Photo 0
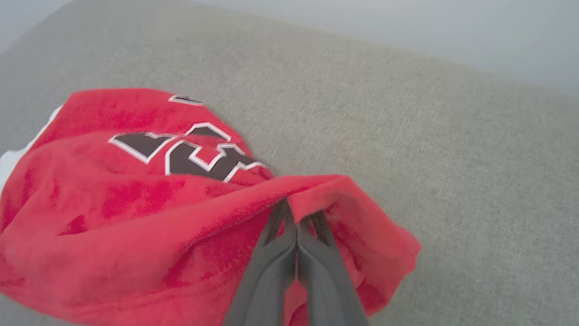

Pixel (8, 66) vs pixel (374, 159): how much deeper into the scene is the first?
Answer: 6.2 inches
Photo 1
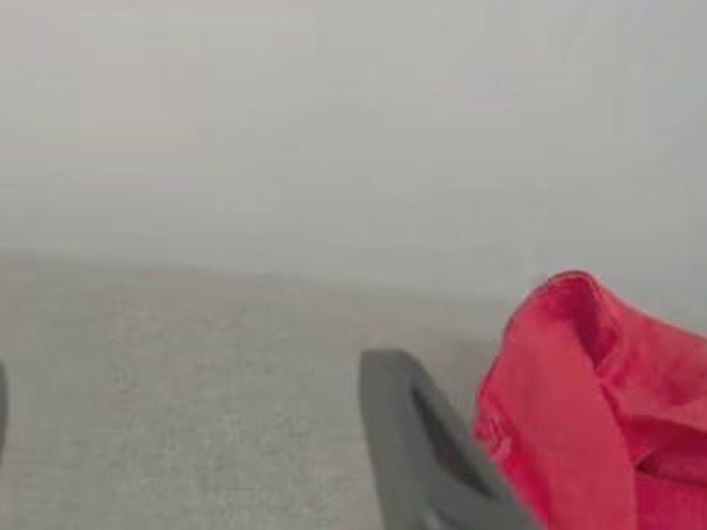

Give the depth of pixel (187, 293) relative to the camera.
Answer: 16.7 inches
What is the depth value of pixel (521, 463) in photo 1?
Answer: 13.6 inches
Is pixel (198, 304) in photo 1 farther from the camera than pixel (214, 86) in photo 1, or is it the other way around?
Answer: Pixel (214, 86) in photo 1
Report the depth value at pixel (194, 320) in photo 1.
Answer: 16.1 inches
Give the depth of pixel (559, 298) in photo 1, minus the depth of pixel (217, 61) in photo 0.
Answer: 2.1 inches
